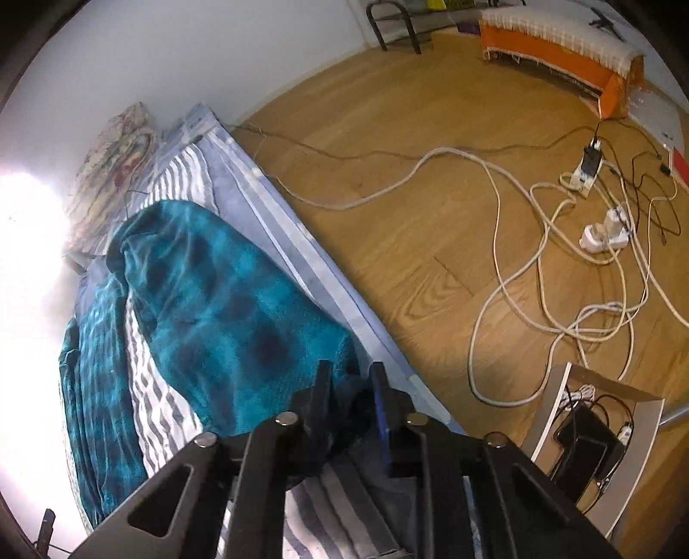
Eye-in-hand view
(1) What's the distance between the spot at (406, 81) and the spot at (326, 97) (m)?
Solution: 0.390 m
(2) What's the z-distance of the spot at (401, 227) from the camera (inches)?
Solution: 21.7 in
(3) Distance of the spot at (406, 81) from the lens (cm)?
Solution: 87.4 cm
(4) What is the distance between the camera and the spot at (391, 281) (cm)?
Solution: 51.1 cm
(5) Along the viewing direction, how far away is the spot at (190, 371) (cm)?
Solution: 17.1 cm
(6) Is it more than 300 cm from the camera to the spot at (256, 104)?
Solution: no
